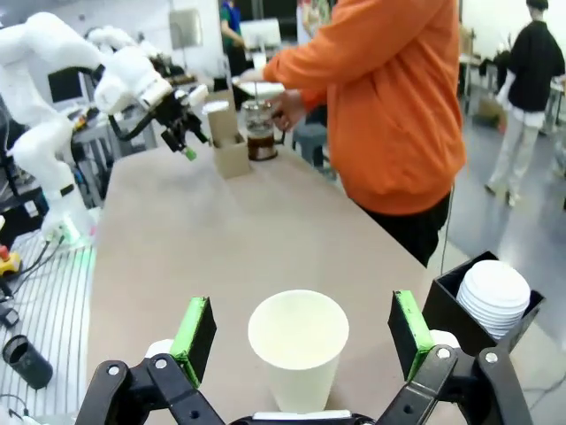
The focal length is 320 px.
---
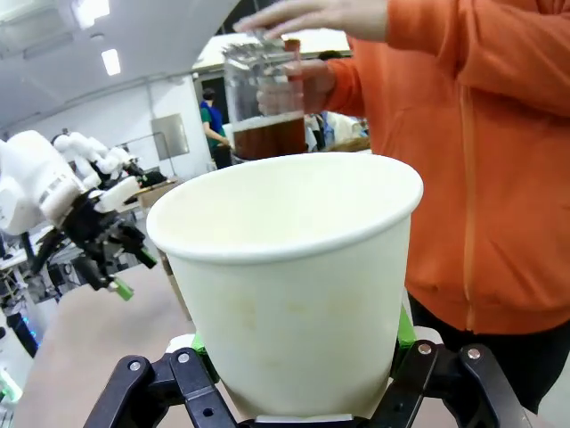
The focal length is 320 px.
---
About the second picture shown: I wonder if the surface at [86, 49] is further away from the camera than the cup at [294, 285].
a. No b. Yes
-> b.
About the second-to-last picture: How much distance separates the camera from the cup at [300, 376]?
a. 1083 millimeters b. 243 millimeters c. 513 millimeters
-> b.
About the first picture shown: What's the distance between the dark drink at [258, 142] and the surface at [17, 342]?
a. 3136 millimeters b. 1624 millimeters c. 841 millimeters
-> c.
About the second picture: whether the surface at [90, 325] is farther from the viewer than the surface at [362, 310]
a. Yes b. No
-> a.
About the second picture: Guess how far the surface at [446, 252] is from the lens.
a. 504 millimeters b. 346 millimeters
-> b.
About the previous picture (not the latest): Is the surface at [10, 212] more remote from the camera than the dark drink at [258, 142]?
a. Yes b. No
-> a.
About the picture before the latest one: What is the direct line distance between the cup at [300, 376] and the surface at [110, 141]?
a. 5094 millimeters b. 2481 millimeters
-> b.
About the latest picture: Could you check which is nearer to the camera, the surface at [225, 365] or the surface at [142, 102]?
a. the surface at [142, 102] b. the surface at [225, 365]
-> b.
